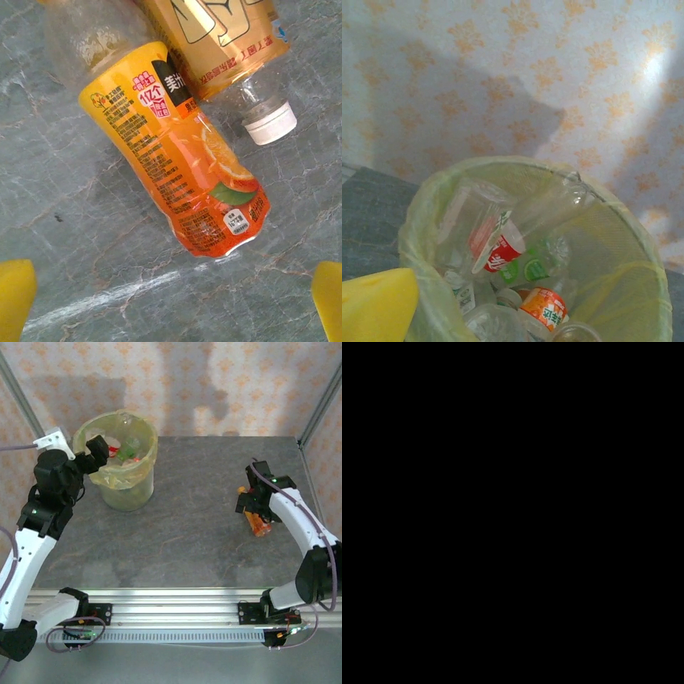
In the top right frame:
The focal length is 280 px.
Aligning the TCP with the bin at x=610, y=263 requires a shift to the right.
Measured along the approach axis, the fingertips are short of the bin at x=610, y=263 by 8.2 in.
